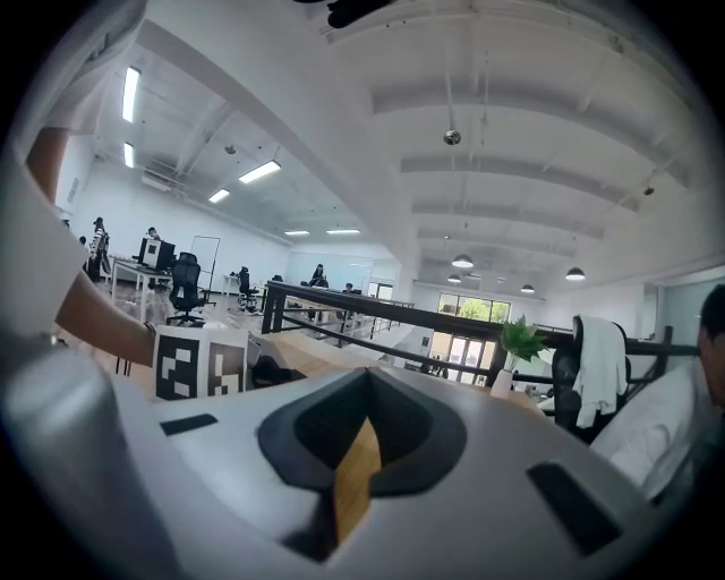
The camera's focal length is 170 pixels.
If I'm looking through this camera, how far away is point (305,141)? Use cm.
111.9 centimeters
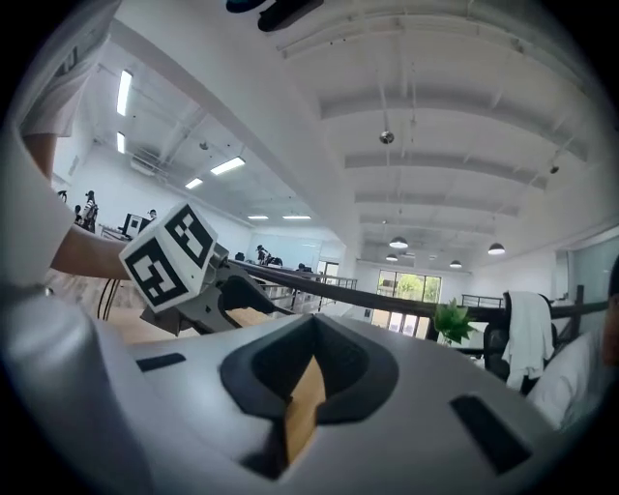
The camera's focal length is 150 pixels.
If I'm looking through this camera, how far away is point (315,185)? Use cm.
231.0 centimeters
